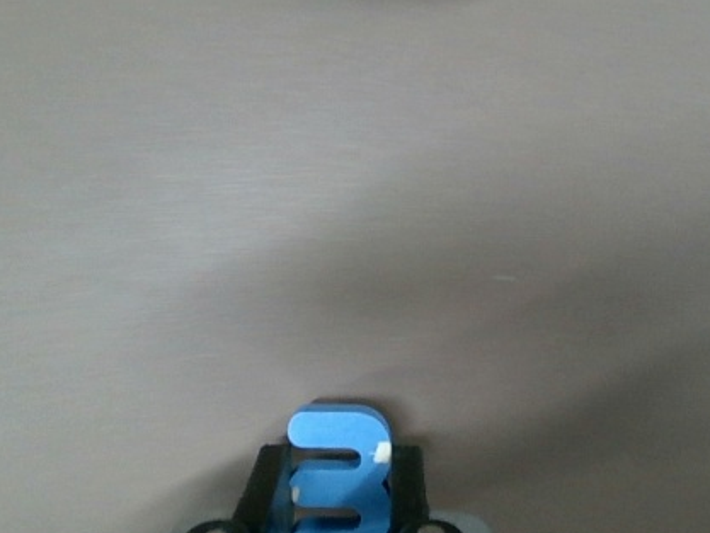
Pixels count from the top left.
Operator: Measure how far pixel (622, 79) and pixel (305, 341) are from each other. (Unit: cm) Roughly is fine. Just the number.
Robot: 10
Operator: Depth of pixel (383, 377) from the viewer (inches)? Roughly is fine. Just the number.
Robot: 7
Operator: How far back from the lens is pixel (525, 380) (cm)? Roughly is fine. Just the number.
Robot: 17
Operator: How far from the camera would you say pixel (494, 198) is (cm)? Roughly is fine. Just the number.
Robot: 17
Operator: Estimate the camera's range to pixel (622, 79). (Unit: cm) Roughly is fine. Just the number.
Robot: 16
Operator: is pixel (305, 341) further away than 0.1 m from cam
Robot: Yes
